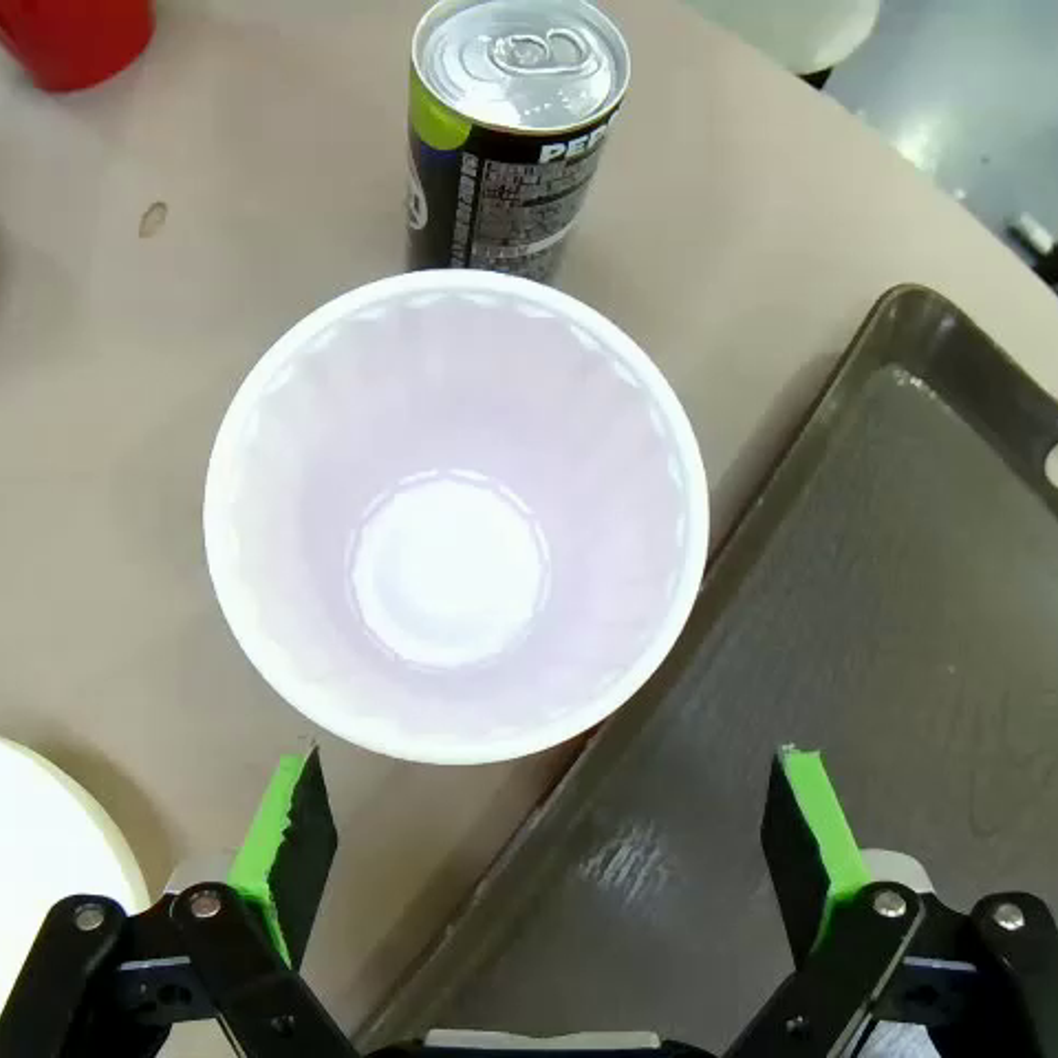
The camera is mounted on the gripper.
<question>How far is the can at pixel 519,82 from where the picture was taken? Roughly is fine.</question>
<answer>It's roughly 16 centimetres from the lens.</answer>
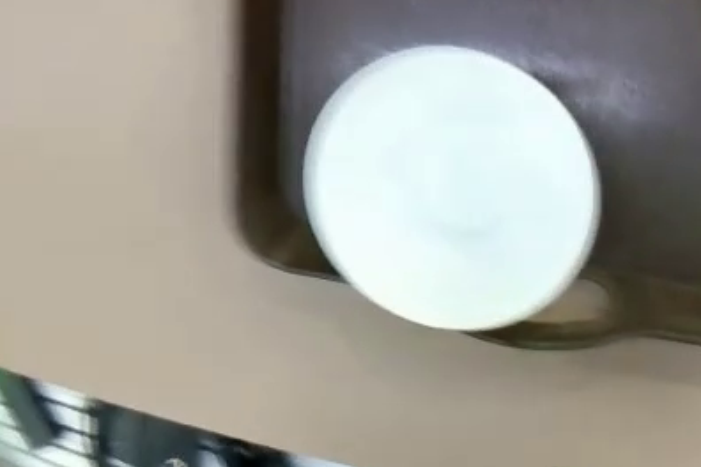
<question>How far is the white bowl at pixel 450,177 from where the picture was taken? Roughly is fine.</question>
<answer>It's roughly 25 centimetres from the lens.</answer>
